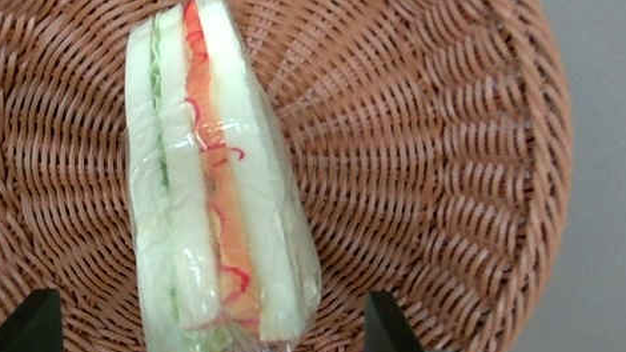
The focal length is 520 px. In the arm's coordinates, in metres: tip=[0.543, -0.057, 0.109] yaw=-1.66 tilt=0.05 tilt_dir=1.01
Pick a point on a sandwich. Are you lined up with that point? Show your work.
Sandwich: pixel (213, 208)
Where the gripper would land: (217, 299)
Gap right in the image ≈ -0.001 m
Gap up in the image ≈ 0.028 m
Image right, in the arm's axes = (cos(yaw), sin(yaw)) = (cos(-1.66), sin(-1.66)) = (-0.089, -0.996)
Image up, in the arm's axes = (-sin(yaw), cos(yaw)) = (0.996, -0.089)
Move = gap right × image right + gap up × image up = -0.001 × (-0.089, -0.996) + 0.028 × (0.996, -0.089) = (0.028, -0.001) m
Target = tip + move = (0.543, -0.057) + (0.028, -0.001) = (0.571, -0.058) m
Distance to move = √(0.028² + (-0.001)²) = 0.028 m
Lined up (within 0.02 m)? 0.028 ≥ 0.02, so no
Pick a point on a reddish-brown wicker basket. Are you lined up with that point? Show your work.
Reddish-brown wicker basket: pixel (452, 74)
Where the gripper would land: (217, 299)
Gap right in the image ≈ 0.098 m
Gap up in the image ≈ 0.068 m
Image right, in the arm's axes = (cos(yaw), sin(yaw)) = (cos(-1.66), sin(-1.66)) = (-0.089, -0.996)
Image up, in the arm's axes = (-sin(yaw), cos(yaw)) = (0.996, -0.089)
Move = gap right × image right + gap up × image up = 0.098 × (-0.089, -0.996) + 0.068 × (0.996, -0.089) = (0.059, -0.104) m
Target = tip + move = (0.543, -0.057) + (0.059, -0.104) = (0.602, -0.161) m
Distance to move = √(0.059² + (-0.104)²) = 0.120 m
Lined up (within 0.02 m)? 0.120 ≥ 0.02, so no
